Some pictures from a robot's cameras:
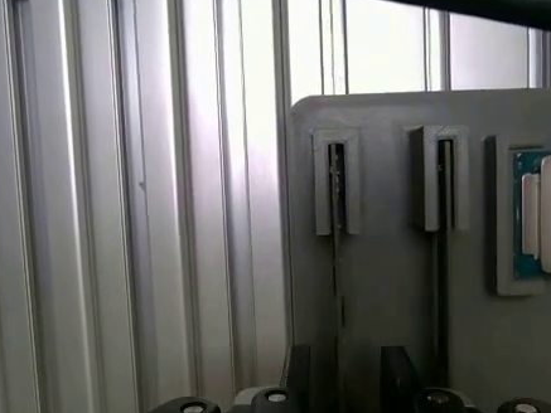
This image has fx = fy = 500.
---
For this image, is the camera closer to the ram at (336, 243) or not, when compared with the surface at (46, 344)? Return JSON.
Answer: {"result": true}
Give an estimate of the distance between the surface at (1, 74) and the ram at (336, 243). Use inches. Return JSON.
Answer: {"result_in": 5.7}
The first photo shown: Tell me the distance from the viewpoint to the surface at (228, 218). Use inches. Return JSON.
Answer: {"result_in": 7.7}
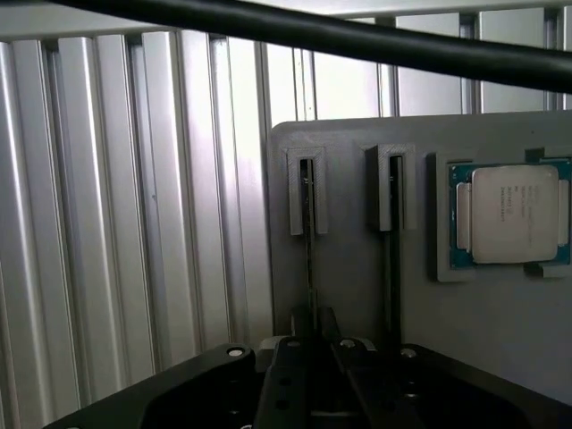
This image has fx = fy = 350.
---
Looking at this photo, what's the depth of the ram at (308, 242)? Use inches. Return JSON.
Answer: {"result_in": 6.1}
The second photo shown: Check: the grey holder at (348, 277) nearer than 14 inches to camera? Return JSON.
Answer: {"result": true}
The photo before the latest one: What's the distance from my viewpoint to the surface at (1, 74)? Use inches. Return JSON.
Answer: {"result_in": 7.8}
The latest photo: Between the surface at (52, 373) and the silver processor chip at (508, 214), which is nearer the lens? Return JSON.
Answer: {"result": "silver processor chip at (508, 214)"}
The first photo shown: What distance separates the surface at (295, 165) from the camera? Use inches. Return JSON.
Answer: {"result_in": 7.4}
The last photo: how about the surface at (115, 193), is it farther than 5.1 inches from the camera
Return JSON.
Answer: {"result": true}
